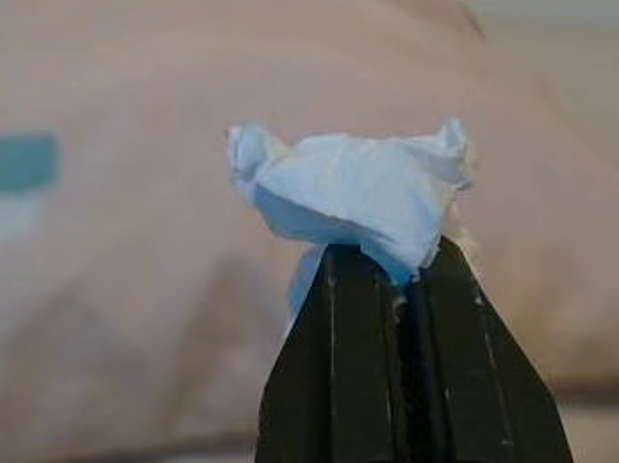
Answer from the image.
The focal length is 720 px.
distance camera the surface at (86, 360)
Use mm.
226 millimeters

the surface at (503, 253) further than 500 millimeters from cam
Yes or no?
no

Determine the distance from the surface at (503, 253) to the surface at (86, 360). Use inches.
5.6 inches

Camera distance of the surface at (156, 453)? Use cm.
26.3 centimeters

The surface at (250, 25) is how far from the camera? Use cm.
28.0 centimeters

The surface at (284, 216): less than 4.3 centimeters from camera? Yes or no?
no

